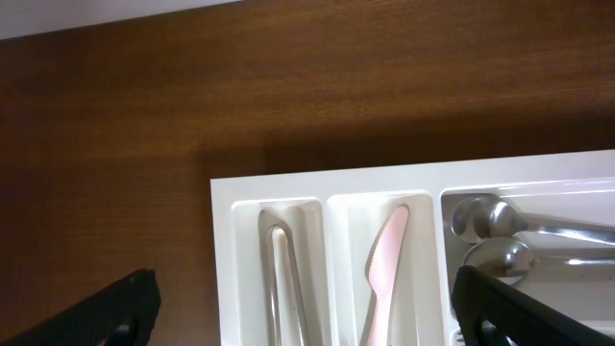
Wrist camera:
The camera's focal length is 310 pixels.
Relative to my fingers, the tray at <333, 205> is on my right.
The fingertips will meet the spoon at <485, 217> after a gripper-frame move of 5.8 in to the right, 2.9 in down and 5.6 in forward.
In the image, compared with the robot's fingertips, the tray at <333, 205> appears higher.
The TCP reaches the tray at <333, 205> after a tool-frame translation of 0.8 in to the right, 2.5 in down and 5.8 in forward.
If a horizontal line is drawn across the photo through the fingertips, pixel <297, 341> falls below it.
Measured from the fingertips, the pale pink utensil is 7.8 in away.
